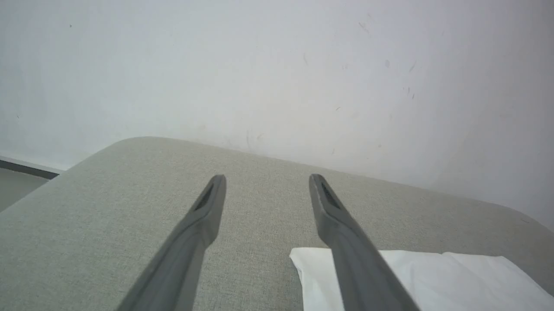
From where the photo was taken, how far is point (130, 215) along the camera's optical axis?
28.4cm

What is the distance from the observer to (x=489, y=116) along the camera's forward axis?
21.53 inches

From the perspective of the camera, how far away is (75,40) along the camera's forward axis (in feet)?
1.845

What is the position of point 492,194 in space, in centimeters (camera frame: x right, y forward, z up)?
(70.8, 66.0, -14.6)

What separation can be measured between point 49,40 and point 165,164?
0.578m

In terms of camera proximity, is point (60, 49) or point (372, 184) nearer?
point (372, 184)

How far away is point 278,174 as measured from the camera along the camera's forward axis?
0.433m

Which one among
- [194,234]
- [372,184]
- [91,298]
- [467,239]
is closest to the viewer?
[194,234]

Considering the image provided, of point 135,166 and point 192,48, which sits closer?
point 135,166

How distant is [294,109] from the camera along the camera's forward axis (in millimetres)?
596

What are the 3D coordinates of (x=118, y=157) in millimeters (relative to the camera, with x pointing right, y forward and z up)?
(-313, 417, -14)

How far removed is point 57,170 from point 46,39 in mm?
518

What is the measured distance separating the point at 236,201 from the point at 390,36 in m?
0.500

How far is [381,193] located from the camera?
0.422 meters

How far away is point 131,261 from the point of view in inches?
9.09

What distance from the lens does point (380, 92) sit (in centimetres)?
54.9

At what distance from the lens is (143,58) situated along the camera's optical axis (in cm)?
56.9

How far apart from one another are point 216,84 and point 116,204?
0.390m

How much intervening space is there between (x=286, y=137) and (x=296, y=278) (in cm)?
44.0

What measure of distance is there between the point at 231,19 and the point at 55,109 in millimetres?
682

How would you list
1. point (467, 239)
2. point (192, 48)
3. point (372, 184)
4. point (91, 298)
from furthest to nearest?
point (192, 48), point (372, 184), point (467, 239), point (91, 298)

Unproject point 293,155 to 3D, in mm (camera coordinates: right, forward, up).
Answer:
(55, 664, -17)

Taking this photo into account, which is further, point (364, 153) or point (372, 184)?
point (364, 153)
